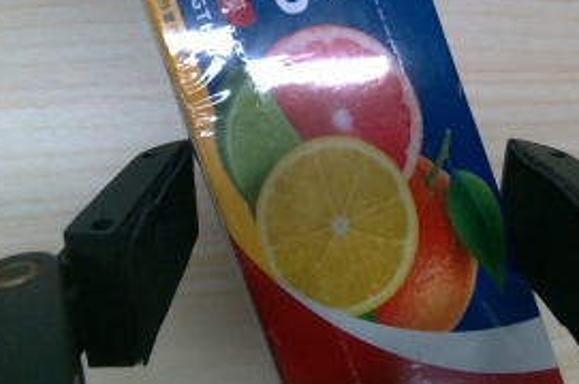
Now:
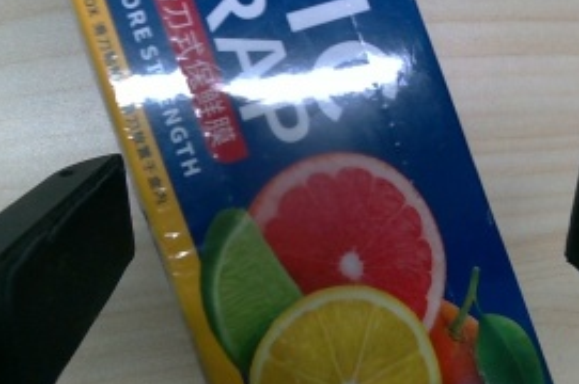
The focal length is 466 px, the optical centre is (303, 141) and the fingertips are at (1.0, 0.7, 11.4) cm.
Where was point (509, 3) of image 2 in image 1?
out of view
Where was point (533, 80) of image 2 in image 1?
[499, 20]
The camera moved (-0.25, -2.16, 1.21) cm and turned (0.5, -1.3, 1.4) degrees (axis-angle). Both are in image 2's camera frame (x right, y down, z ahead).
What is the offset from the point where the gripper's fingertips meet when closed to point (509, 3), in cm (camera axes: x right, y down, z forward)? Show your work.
In image 1: out of view, so can't triangulate
Depth ≈ 13.8 cm
Right of the camera = (x - centre x) * depth / focal length = (509 - 303) * 13.8 / 466 = 6.1 cm
Down from the camera = (y - centre y) * depth / focal length = (3 - 141) * 13.8 / 466 = -4.1 cm
From the fingertips = (right, down, depth) - fingertips = (6.1, -4.1, 13.8) - (1.0, 0.7, 11.4) = (5.1, -4.8, 2.4) cm
Between the fingers? no
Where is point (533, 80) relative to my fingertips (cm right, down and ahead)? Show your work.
In image 1: (499, 20)
Lens distortion: small
Corrected for the turn = (499, 20) rotated by (-0.5, 1.3, -1.4) degrees = (508, 18)
Shift in y = 18 - 80 = -62 px
Pixels from centre = 18 - 141 = -123 px
Depth = (focal length * move down - pixels from centre * move ahead) / shift = (466 * (-2.16) - (-123) * 1.21) / (-62) = (-1006.56 - (-148.83)) / (-62) = -857.73 / (-62) = 13.8 cm
Right of the camera = (x - centre x) * depth / focal length = (533 - 303) * 13.8 / 466 = 6.8 cm
Down from the camera = (y - centre y) * depth / focal length = (80 - 141) * 13.8 / 466 = -1.8 cm
From the fingertips = (right, down, depth) - fingertips = (6.8, -1.8, 13.8) - (1.0, 0.7, 11.4) = (5.8, -2.5, 2.4) cm
Between the fingers? no
